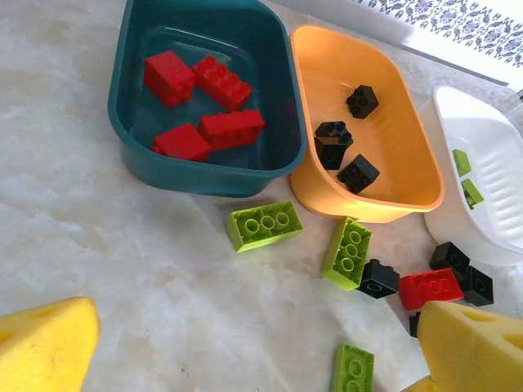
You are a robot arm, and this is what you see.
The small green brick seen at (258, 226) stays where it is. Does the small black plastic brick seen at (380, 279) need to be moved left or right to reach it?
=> left
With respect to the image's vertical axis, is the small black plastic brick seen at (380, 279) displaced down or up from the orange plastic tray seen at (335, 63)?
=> down
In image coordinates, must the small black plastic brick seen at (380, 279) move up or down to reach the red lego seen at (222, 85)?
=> up
